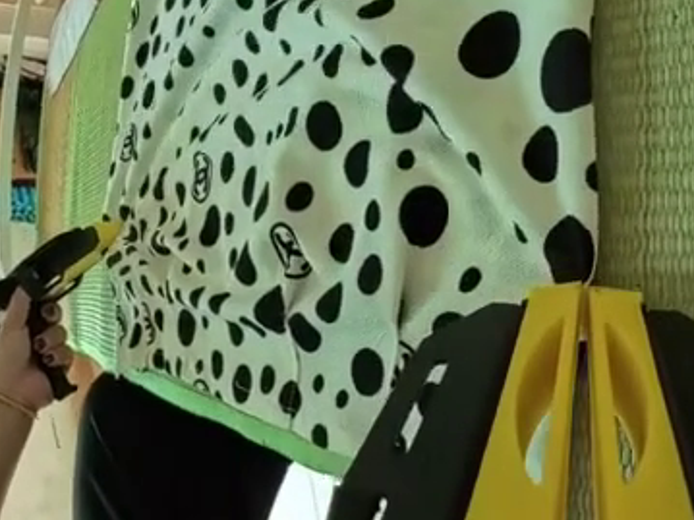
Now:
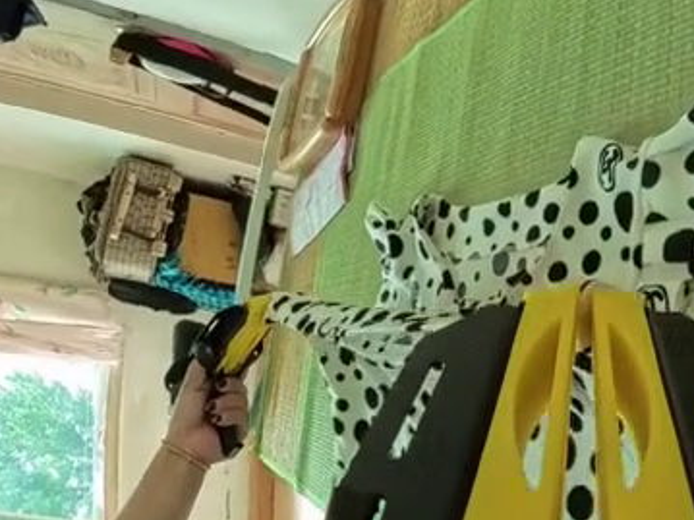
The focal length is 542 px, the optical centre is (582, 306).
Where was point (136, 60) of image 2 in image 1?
out of view
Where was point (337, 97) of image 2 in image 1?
out of view
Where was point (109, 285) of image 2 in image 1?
out of view
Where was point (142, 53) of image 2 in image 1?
out of view
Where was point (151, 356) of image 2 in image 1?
out of view
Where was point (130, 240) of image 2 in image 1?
out of view
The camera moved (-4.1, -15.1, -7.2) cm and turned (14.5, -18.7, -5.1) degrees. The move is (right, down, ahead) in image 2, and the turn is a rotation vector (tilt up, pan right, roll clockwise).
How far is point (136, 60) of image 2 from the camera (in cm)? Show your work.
Match in image 1: out of view, so can't triangulate
Depth by eye: about 115.4 cm
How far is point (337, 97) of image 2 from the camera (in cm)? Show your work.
Match in image 1: out of view, so can't triangulate
Depth by eye: about 95.4 cm
